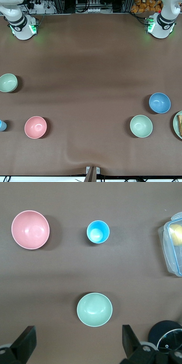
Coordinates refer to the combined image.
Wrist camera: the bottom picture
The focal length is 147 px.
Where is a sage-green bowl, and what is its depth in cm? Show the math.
Location: (94, 309)
Edges: (76, 309), (112, 309)
Size in pixels = 112 - 76 = 36 px
Physical size ≈ 14.3 cm
Depth = focal length · physical size / size in pixels = 147 · 14.3 / 36 = 58.4 cm
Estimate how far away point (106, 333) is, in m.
0.627
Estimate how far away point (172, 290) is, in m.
0.604
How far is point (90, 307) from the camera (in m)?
0.604
